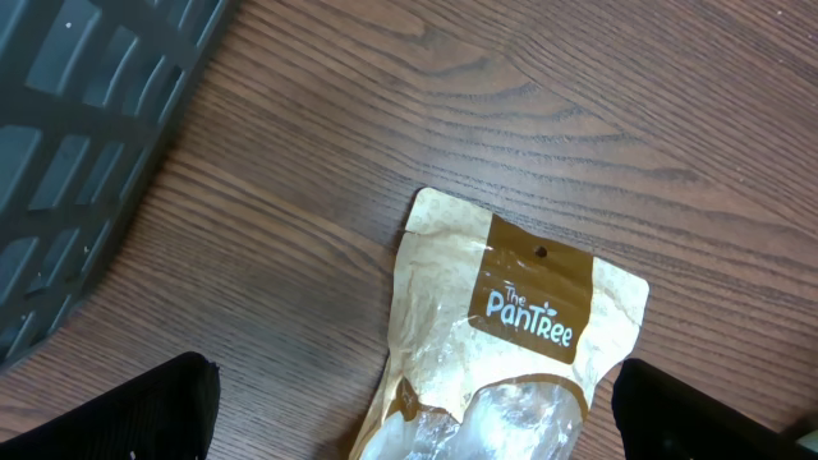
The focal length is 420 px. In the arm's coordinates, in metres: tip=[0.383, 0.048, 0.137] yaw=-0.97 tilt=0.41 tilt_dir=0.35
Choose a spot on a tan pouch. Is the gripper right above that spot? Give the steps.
Tan pouch: at (515, 318)
Going straight down, the gripper lands at: (381, 275)
Error right in the image ≈ 0.068 m
Error up in the image ≈ -0.018 m
Image right, in the arm's axes = (cos(yaw), sin(yaw)) = (cos(-0.97), sin(-0.97)) = (0.565, -0.825)
Image up, in the arm's axes = (-sin(yaw), cos(yaw)) = (0.825, 0.565)
Move = error right * image right + error up * image up = 0.068 * (0.565, -0.825) + (-0.018) * (0.825, 0.565) = (0.024, -0.066) m
Goal = tip + move = (0.383, 0.048) + (0.024, -0.066) = (0.407, -0.018) m
Distance to move = sqrt(0.024^2 + (-0.066)^2) = 0.070 m
Lined up (within 0.02 m)? 0.070 >= 0.02, so no
